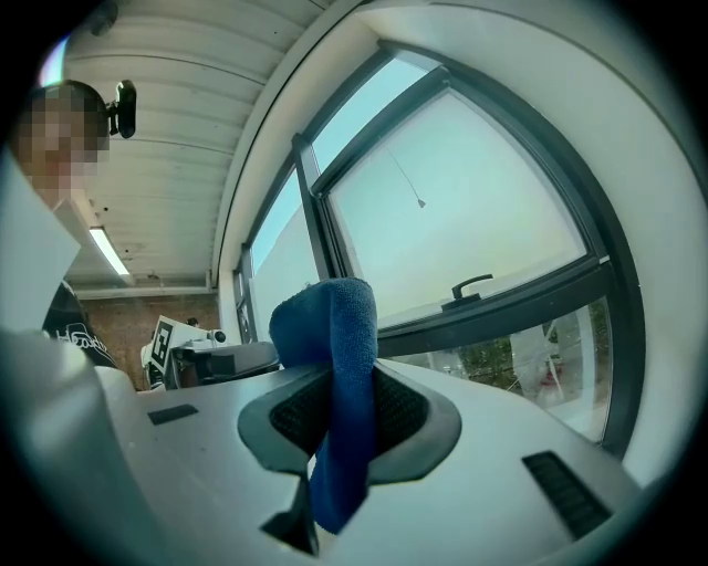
When the spot at pixel x=224, y=230 and the cloth located at x=334, y=388 are compared by distance to the camera, the closer is the cloth located at x=334, y=388.
Depth-wise, of the spot at pixel x=417, y=348 and the spot at pixel x=210, y=286, the nearer is the spot at pixel x=417, y=348.
The estimated depth of the spot at pixel x=440, y=264 from the camera is 491 mm.
The actual distance between the cloth located at x=334, y=388 and the spot at pixel x=246, y=302 is close to 2390 mm.
In terms of distance to the camera, between the spot at pixel x=246, y=302 and the spot at pixel x=426, y=305 the larger belongs to the spot at pixel x=246, y=302.
The depth of the spot at pixel x=401, y=301 is 593 mm.
